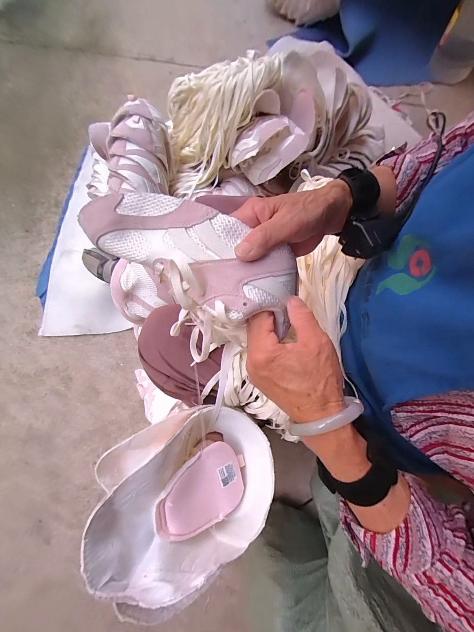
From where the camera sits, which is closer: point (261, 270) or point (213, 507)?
point (261, 270)

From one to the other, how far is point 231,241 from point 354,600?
53.8cm

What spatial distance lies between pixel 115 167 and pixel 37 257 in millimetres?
511

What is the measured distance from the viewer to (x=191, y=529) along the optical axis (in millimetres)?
301

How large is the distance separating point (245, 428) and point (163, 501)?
13.7 centimetres

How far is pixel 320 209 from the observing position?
0.749 feet

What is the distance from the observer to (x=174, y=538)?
28.5 cm

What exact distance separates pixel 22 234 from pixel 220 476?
3.564 feet

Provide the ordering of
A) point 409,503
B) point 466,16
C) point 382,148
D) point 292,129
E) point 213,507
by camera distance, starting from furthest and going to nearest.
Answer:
1. point 466,16
2. point 382,148
3. point 292,129
4. point 213,507
5. point 409,503

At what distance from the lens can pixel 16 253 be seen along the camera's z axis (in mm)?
911

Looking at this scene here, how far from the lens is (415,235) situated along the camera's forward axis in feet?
0.80

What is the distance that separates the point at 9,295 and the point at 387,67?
189.2 centimetres

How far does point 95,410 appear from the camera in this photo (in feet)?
2.40

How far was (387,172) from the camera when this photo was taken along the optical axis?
273 mm

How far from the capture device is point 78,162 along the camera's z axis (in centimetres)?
102.5

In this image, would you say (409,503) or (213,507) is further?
(213,507)

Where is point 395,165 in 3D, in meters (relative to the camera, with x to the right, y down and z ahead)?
(0.171, -0.162, 0.273)

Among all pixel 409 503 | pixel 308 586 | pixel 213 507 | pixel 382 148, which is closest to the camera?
pixel 409 503

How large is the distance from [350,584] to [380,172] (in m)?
0.57

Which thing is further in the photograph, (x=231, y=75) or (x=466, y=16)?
(x=466, y=16)

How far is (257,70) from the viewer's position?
59.5 centimetres

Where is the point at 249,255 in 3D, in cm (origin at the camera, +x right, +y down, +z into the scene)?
(1.1, -5.3, 21.9)

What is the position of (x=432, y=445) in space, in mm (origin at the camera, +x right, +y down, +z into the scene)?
(178, 119, 231)
